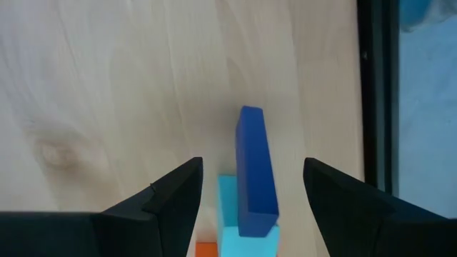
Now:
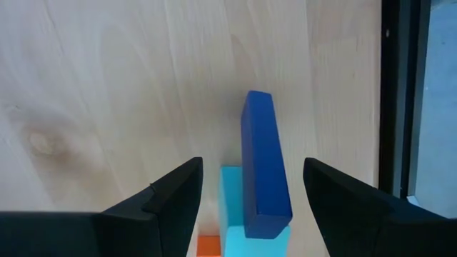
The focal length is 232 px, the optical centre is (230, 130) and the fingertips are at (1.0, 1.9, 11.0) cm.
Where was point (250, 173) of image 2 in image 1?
[243, 179]
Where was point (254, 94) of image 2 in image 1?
[247, 109]
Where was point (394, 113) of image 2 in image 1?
[374, 125]
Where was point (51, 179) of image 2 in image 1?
[60, 188]
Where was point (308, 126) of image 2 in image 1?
[297, 137]
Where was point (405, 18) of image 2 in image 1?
[378, 41]
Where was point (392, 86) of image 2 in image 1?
[371, 100]
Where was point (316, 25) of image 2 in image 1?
[300, 47]
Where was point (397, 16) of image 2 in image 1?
[371, 40]
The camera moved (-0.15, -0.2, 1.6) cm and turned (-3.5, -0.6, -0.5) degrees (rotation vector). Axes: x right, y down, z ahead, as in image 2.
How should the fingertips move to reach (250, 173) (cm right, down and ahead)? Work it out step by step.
In image 1: (243, 179)
Lens distortion: small
Without the rotation = (243, 179) rotated by (3.5, 0.6, 0.5) degrees = (245, 165)
Parallax in y = 165 - 173 = -8 px, too small to triangulate
Depth: about 11.0 cm
Right of the camera = (x - centre x) * depth / focal length = (250 - 230) * 11.0 / 232 = 0.9 cm
Down from the camera = (y - centre y) * depth / focal length = (173 - 130) * 11.0 / 232 = 2.0 cm
Offset = (right, down, depth) - fingertips = (0.9, 2.0, 11.0) - (1.0, 1.9, 11.0) = (-0.1, 0.1, 0.0) cm
Would closing now pinch that exact spot? yes
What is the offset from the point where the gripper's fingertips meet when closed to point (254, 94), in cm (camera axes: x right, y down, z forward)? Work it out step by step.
In image 1: (247, 109)
Lens distortion: small
Without the rotation = (247, 109) rotated by (3.5, 0.6, 0.5) degrees = (250, 95)
Parallax in x = 250 - 254 = -4 px, too small to triangulate
Depth: about 14.9 cm
Right of the camera = (x - centre x) * depth / focal length = (254 - 230) * 14.9 / 232 = 1.5 cm
Down from the camera = (y - centre y) * depth / focal length = (94 - 130) * 14.9 / 232 = -2.3 cm
Offset = (right, down, depth) - fingertips = (1.5, -2.3, 14.9) - (1.0, 1.9, 11.0) = (0.5, -4.2, 3.9) cm
Would closing now pinch that exact spot? no
